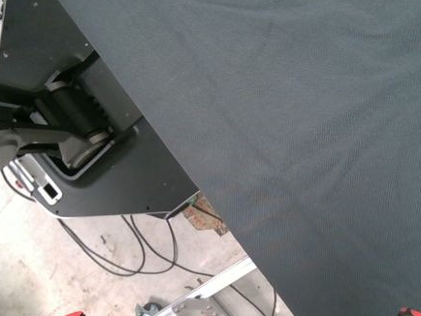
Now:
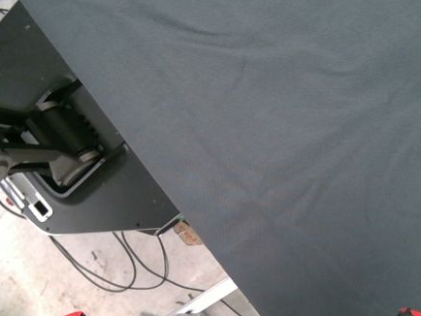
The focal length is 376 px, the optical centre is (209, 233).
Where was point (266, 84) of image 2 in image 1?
[293, 49]
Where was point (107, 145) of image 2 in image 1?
[116, 127]
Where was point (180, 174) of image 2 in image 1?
[200, 148]
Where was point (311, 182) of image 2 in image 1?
[340, 156]
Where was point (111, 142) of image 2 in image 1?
[120, 124]
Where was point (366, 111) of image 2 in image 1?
[402, 78]
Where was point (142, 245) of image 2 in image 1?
[151, 229]
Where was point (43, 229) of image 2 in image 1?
[52, 212]
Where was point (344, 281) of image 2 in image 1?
[371, 261]
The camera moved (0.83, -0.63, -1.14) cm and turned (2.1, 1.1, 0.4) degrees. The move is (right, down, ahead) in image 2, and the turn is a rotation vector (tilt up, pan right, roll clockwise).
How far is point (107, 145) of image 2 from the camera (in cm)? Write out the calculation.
Match in image 1: (116, 127)
Lens distortion: small
Corrected for the turn = (116, 127) rotated by (-2.1, -1.1, -0.4) degrees = (109, 142)
Shift in y = 142 − 145 = -3 px, too small to triangulate
Depth by eye ≈ 94.7 cm
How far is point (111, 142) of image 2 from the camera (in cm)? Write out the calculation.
Match in image 1: (120, 124)
Lens distortion: small
Corrected for the turn = (120, 124) rotated by (-2.1, -1.1, -0.4) degrees = (113, 139)
Shift in y = 139 − 142 = -3 px, too small to triangulate
Depth by eye ≈ 94.4 cm
